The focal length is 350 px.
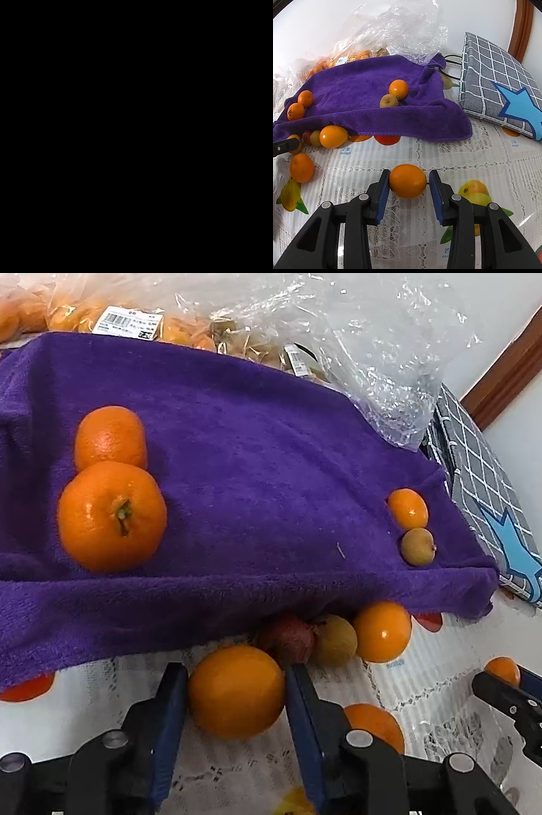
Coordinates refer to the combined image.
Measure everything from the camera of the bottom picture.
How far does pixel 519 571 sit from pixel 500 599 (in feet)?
0.211

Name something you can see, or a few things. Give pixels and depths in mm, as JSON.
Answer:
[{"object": "purple towel", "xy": [241, 447], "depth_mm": 230}, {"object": "orange", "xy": [235, 690], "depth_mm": 99}]

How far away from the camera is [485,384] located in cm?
55.8

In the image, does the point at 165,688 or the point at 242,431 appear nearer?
the point at 165,688

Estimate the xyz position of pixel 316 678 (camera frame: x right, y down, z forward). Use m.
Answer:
(0.022, 0.062, 0.153)

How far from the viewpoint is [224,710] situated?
0.318 ft

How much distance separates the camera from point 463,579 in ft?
0.692

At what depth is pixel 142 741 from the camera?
68 millimetres

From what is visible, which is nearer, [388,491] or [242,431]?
[242,431]

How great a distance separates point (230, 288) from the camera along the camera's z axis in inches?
11.67

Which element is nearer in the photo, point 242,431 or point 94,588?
point 94,588

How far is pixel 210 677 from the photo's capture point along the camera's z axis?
0.102m

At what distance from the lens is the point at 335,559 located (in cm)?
20.4

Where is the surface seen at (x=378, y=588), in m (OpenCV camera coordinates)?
(0.051, 0.020, 0.160)

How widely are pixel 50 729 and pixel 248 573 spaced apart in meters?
0.111

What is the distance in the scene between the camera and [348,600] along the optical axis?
154 mm

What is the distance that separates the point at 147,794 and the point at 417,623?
8.11 inches

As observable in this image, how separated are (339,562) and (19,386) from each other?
7.96 inches
